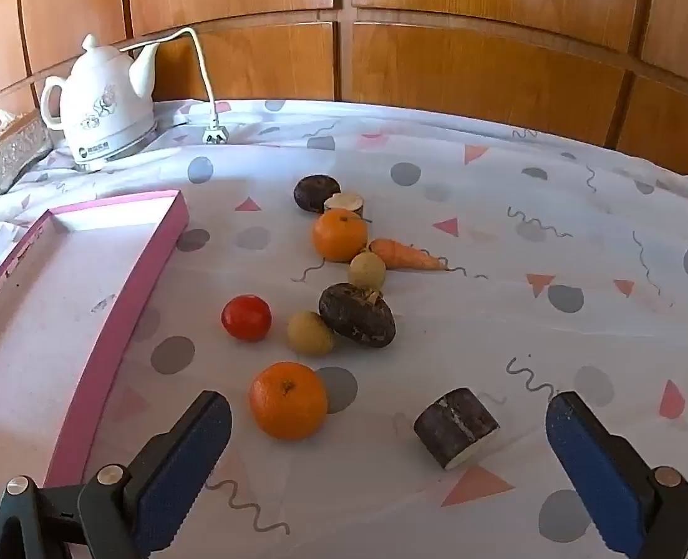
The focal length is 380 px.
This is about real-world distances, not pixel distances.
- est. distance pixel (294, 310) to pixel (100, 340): 13 cm.
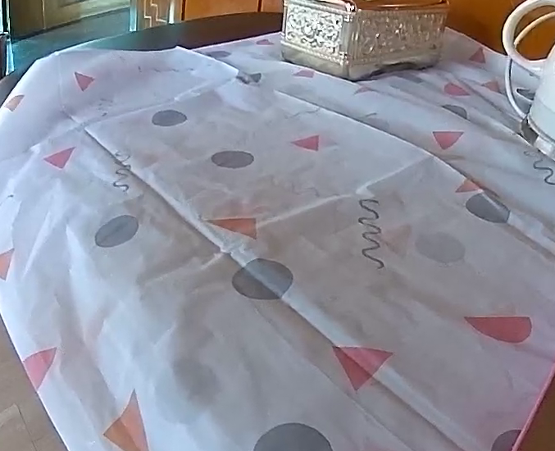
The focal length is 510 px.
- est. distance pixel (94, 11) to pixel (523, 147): 416 cm.
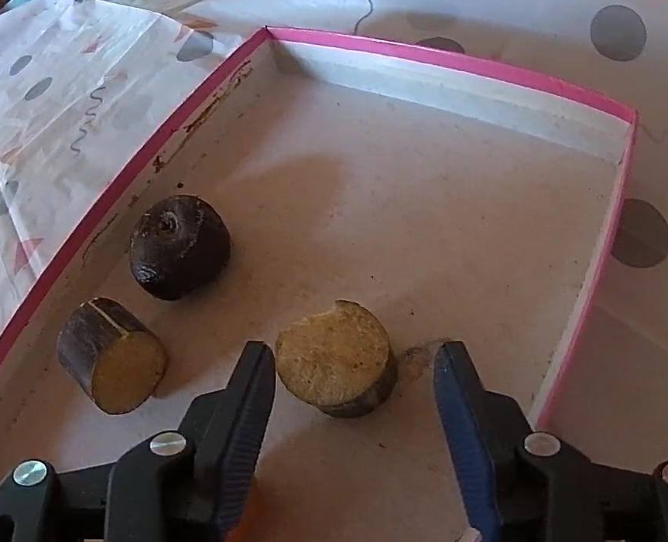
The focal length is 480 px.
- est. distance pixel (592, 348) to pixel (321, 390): 9 cm.
